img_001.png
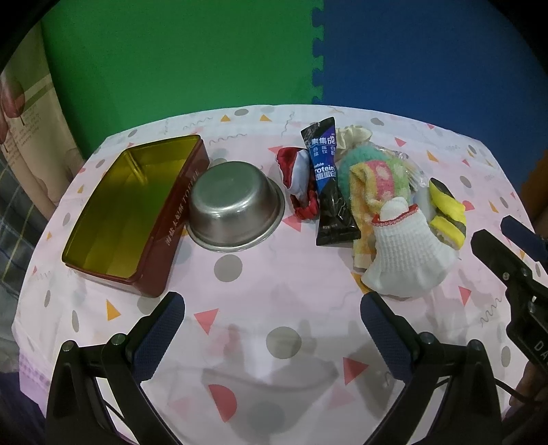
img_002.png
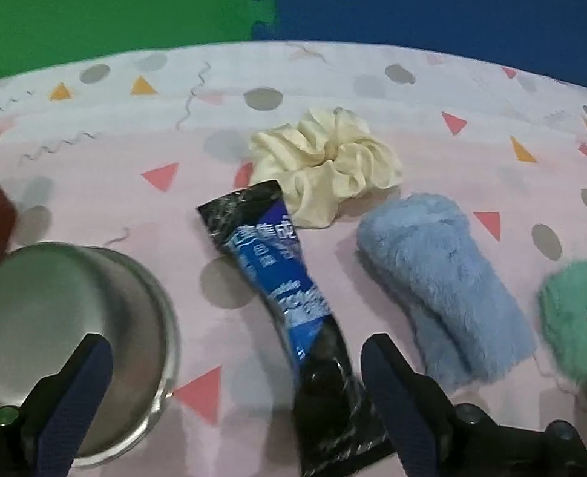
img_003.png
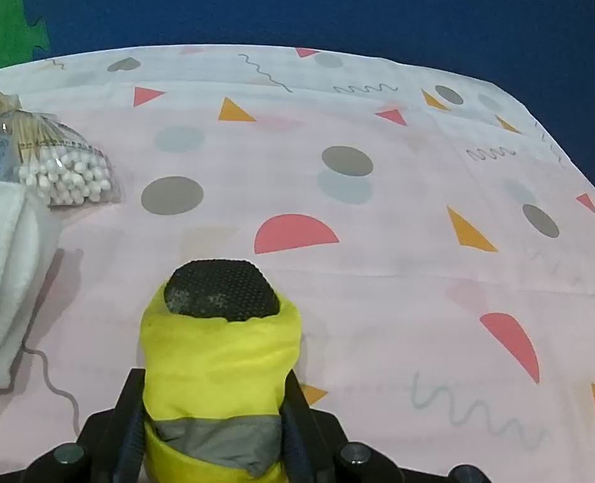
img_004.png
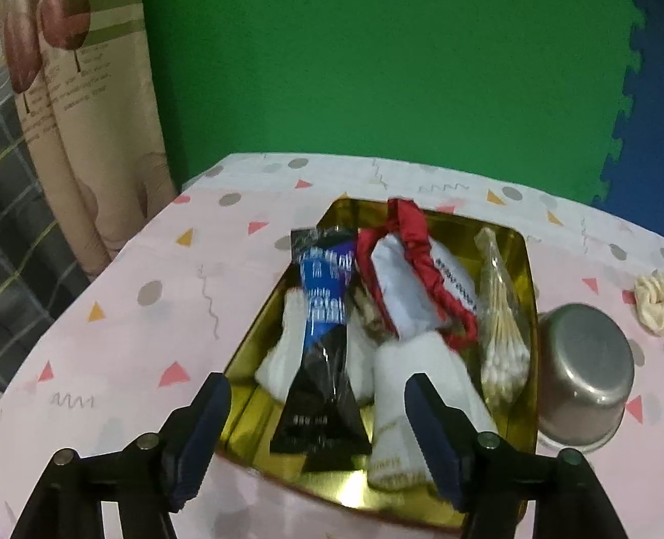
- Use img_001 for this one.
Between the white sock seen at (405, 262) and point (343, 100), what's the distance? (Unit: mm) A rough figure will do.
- About 415 millimetres.
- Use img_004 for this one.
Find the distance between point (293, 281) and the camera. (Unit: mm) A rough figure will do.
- About 224 millimetres.
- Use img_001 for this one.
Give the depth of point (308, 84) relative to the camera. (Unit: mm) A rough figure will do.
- About 385 millimetres.
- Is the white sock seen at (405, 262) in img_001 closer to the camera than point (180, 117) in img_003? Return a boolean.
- True
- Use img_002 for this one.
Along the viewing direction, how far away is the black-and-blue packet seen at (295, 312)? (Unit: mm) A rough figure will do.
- About 153 millimetres.
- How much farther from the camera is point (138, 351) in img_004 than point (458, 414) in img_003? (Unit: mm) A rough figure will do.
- 102 millimetres.
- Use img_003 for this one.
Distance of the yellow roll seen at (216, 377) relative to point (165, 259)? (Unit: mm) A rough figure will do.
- About 77 millimetres.
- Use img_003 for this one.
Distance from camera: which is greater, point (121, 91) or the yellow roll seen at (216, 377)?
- Point (121, 91).
